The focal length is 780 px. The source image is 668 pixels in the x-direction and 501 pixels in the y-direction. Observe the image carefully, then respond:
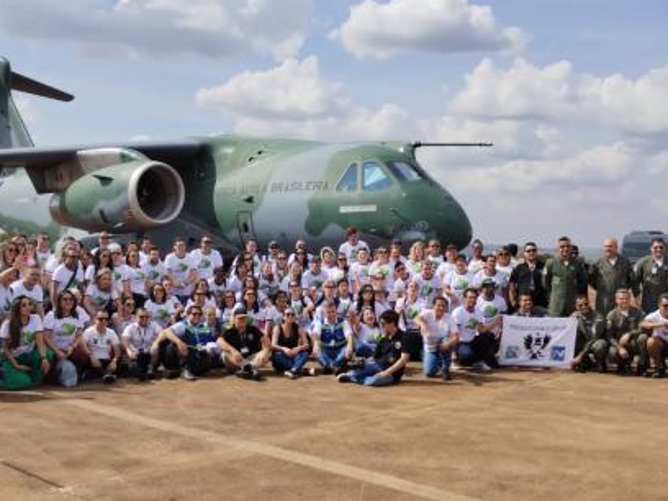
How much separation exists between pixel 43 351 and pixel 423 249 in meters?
5.94

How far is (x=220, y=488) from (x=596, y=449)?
2.97 metres

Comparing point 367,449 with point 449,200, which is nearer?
point 367,449

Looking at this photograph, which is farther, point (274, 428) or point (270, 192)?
point (270, 192)

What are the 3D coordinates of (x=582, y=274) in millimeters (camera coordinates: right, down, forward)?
(3435, 329, 10705)

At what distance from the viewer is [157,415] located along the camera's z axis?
740 centimetres

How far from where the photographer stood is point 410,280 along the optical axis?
1118 centimetres

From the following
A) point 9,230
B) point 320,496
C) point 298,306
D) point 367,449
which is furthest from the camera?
point 9,230

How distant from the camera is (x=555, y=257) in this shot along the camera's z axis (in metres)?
10.8

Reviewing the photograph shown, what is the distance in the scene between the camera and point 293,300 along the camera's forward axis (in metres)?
11.4

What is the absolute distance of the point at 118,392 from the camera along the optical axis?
8640mm

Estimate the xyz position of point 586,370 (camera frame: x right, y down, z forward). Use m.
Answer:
(3.34, 1.59, 10.18)

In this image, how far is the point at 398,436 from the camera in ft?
21.4

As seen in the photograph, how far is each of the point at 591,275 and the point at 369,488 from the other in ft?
21.8

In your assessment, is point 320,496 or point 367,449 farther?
point 367,449

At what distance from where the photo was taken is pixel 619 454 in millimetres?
5915

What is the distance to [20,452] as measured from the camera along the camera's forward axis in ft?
19.5

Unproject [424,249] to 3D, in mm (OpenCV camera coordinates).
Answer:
(1466, -13, 12542)

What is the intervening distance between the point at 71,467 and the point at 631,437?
14.5 feet

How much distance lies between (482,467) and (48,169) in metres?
14.9

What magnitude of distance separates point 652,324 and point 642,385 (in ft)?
2.86

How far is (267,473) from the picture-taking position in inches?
214

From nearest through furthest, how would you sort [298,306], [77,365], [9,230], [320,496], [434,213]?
[320,496] → [77,365] → [298,306] → [434,213] → [9,230]
